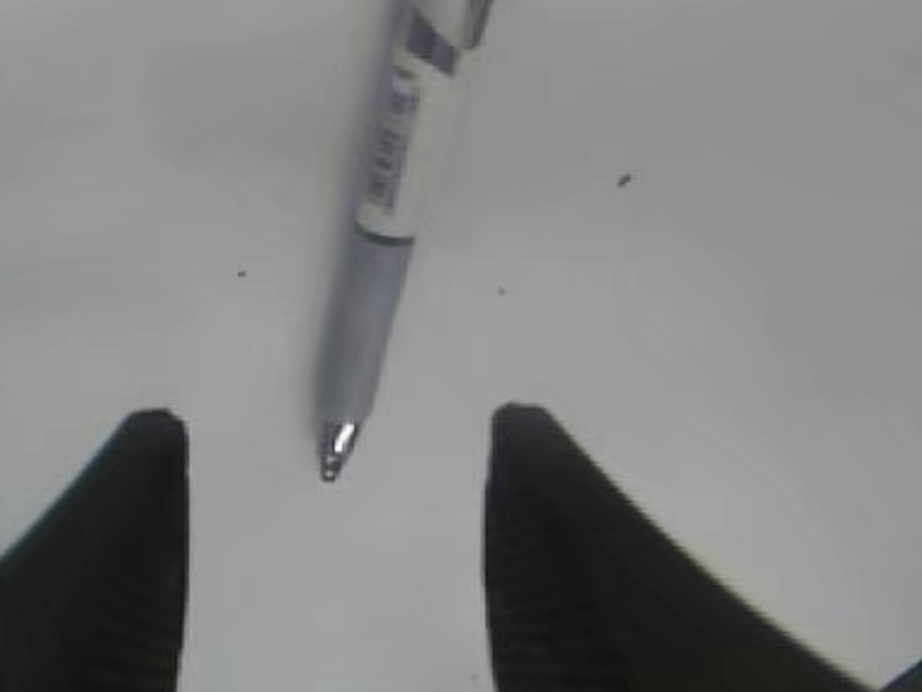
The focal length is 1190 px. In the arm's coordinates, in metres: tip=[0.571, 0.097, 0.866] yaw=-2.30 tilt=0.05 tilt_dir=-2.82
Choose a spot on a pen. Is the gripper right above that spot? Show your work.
Pen: at (425, 112)
Spot straight below the gripper: (309, 143)
Gap right in the image ≈ 0.020 m
Gap up in the image ≈ 0.010 m
Image right, in the arm's axes = (cos(yaw), sin(yaw)) = (cos(-2.30), sin(-2.30)) = (-0.666, -0.746)
Image up, in the arm's axes = (-sin(yaw), cos(yaw)) = (0.746, -0.666)
Move = gap right × image right + gap up × image up = 0.020 × (-0.666, -0.746) + 0.010 × (0.746, -0.666) = (-0.006, -0.022) m
Target = tip + move = (0.571, 0.097) + (-0.006, -0.022) = (0.565, 0.075) m
Length of the move = √((-0.006)² + (-0.022)²) = 0.023 m
Lined up (within 0.02 m)? 0.023 ≥ 0.02, so no
